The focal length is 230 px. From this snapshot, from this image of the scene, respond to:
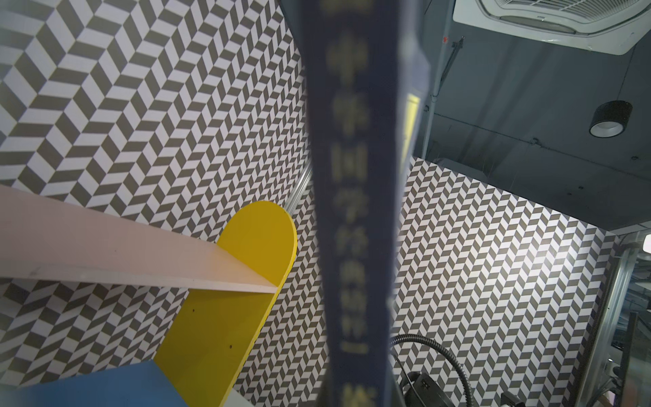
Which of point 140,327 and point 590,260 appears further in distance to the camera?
point 590,260

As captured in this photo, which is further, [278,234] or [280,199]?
[280,199]

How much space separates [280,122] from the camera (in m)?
0.667

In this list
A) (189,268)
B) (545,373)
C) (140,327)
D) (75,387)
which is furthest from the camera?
(545,373)

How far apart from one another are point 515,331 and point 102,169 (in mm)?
977

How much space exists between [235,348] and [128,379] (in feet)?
0.655

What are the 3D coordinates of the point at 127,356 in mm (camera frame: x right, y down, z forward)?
(-477, 296, 506)

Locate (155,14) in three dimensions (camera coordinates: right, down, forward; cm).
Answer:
(-28.4, -28.9, 35.0)

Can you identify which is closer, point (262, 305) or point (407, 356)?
point (262, 305)

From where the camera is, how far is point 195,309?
0.471m

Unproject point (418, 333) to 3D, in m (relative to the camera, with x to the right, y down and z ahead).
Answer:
(0.228, 0.325, 0.670)

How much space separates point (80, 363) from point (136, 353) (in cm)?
10.4

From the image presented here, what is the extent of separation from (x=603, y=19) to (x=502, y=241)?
127.7 centimetres

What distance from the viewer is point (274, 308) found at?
0.772 metres

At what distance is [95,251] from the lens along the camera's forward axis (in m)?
0.229

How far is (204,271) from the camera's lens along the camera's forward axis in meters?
0.318

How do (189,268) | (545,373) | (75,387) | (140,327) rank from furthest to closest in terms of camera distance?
(545,373) > (140,327) > (75,387) > (189,268)

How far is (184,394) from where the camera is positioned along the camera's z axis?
1.406 ft

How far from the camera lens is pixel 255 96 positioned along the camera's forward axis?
1.832 feet

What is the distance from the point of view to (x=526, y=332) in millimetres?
627

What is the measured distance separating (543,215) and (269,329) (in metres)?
0.920

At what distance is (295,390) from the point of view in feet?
2.313

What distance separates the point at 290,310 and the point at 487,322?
0.598 metres
